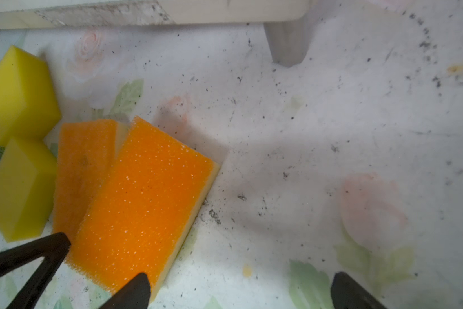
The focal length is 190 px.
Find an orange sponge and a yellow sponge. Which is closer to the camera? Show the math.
Orange sponge: pixel (145, 206), depth ≈ 13.6 cm
Yellow sponge: pixel (21, 100), depth ≈ 19.8 cm
Comparison: 13.6 < 19.8
Closer to the camera: orange sponge
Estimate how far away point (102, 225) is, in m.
0.139
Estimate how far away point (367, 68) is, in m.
0.117
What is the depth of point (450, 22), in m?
0.105
